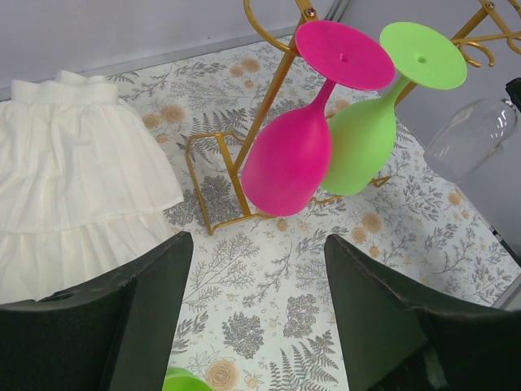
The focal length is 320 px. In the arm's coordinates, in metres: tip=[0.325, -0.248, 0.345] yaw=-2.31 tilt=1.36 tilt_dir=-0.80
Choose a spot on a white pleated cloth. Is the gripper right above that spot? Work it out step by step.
White pleated cloth: pixel (89, 182)
Going straight down, the gripper lands at: (189, 321)
Error right in the picture ≈ -0.154 m
Error up in the picture ≈ 0.161 m
Picture right, in the arm's axes = (cos(yaw), sin(yaw)) = (cos(-2.31), sin(-2.31)) = (-0.674, -0.739)
Picture up, in the arm's axes = (-sin(yaw), cos(yaw)) = (0.739, -0.674)
Move = error right * picture right + error up * picture up = -0.154 * (-0.674, -0.739) + 0.161 * (0.739, -0.674) = (0.223, 0.005) m
Target = tip + move = (0.325, -0.248) + (0.223, 0.005) = (0.548, -0.243) m
Distance to move = sqrt(0.223^2 + 0.005^2) = 0.223 m
Lined up (within 0.02 m)? 0.223 >= 0.02, so no
